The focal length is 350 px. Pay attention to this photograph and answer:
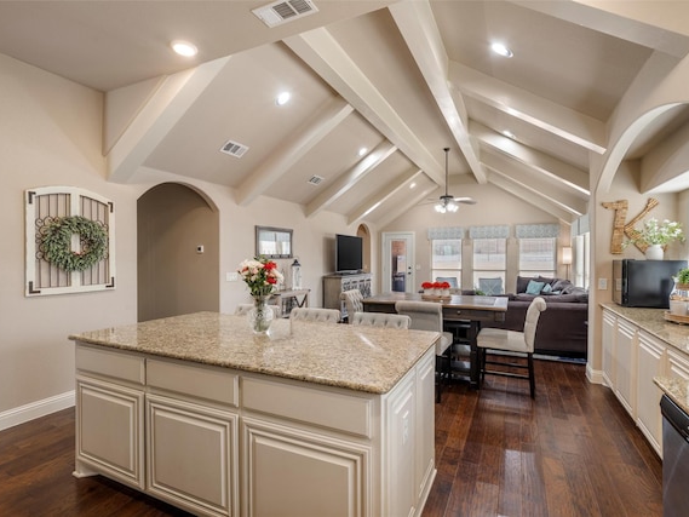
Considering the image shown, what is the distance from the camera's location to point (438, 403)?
3.42m

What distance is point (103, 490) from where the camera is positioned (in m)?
2.16

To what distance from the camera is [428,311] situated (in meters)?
3.51

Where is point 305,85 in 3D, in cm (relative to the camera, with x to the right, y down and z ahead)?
(-42, -190, 391)

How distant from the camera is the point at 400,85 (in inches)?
161

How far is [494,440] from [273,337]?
1910 millimetres

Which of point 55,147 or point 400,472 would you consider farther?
point 55,147

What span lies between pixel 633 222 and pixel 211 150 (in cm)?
470

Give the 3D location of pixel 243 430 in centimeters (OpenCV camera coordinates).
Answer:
(-47, 81, 168)

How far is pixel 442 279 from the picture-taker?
31.4 feet

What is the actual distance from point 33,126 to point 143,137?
0.82 meters

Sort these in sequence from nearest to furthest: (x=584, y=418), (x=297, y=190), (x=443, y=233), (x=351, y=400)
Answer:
(x=351, y=400), (x=584, y=418), (x=297, y=190), (x=443, y=233)

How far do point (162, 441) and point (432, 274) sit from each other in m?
8.46

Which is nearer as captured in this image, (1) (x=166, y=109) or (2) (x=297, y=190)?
(1) (x=166, y=109)

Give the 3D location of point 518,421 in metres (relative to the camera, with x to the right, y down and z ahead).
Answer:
(1.50, 1.40, 3.01)

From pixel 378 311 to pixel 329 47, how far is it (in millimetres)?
2830

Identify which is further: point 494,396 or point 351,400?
point 494,396

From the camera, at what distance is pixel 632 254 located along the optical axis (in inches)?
144

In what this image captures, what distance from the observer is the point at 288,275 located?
6.40 meters

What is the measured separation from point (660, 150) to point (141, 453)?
464cm

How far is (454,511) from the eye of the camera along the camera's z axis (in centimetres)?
196

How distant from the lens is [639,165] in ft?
11.9

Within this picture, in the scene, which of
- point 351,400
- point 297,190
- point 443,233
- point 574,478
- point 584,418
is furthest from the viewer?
point 443,233
